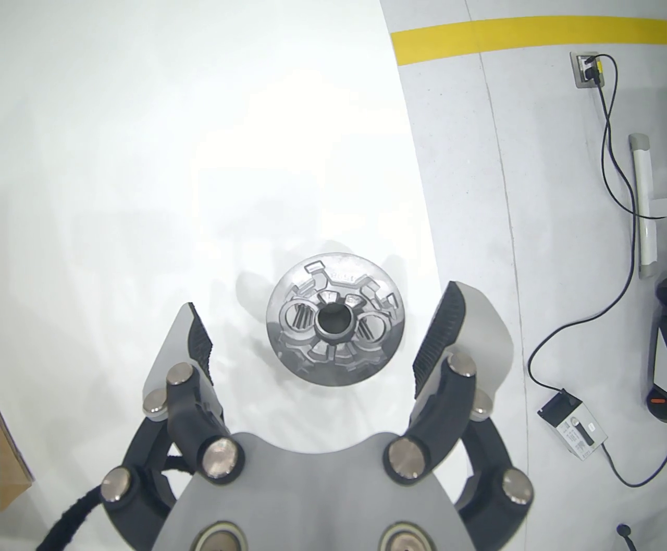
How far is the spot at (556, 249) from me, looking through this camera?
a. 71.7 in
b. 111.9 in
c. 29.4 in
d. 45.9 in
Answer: c
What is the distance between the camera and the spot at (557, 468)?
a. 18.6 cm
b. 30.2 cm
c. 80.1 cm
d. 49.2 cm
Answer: c
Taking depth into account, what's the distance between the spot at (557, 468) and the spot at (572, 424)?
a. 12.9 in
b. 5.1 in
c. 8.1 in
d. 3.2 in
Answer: c
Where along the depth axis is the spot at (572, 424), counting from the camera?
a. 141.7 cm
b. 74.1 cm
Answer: b
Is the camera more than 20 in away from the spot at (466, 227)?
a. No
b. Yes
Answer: b
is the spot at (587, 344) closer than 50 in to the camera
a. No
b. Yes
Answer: b
